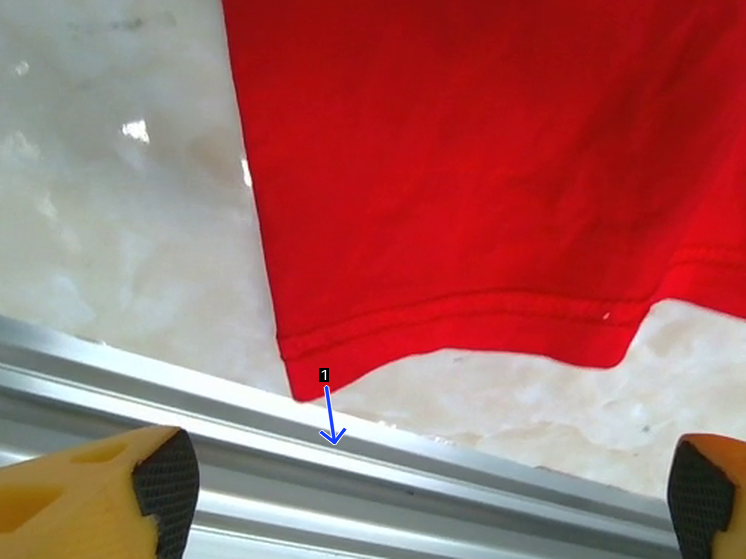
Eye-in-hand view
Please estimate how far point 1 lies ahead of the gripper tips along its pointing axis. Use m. 0.060 m
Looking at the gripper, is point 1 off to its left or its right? left
